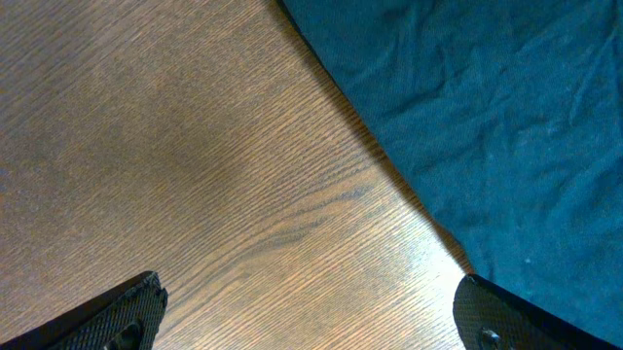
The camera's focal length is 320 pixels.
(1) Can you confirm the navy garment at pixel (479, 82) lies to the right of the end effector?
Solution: yes
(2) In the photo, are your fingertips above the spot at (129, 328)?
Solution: yes
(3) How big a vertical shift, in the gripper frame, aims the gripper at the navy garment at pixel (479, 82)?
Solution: 4.4 centimeters up
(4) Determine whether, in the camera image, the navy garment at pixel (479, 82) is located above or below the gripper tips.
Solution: above
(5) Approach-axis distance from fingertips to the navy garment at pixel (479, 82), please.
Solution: 12.0 centimeters
